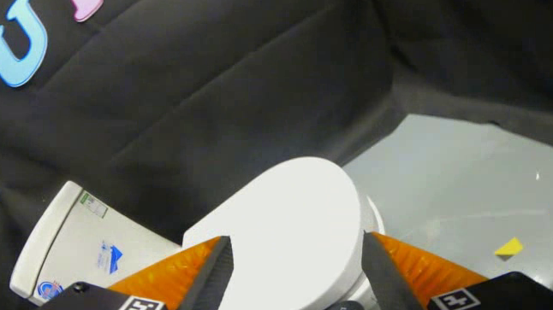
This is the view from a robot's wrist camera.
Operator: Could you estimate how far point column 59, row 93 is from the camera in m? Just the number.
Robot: 0.712
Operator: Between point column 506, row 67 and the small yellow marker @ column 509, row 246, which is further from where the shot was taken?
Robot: point column 506, row 67
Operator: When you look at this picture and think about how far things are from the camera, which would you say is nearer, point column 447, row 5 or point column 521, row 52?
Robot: point column 521, row 52
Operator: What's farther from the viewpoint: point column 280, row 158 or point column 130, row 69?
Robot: point column 280, row 158
